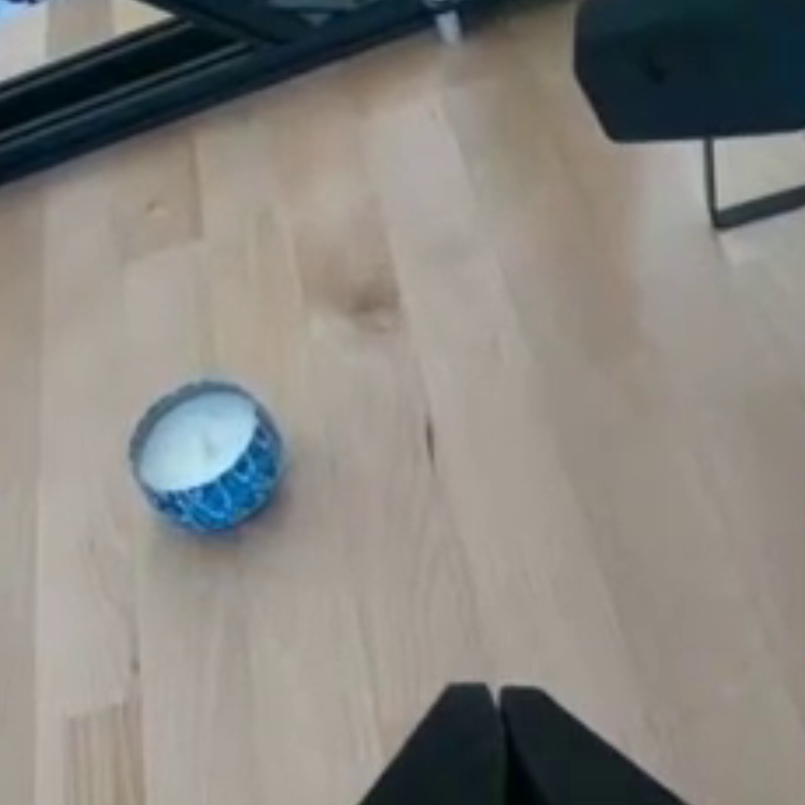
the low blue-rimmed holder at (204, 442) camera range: 19 inches
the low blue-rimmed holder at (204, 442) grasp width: 2 inches
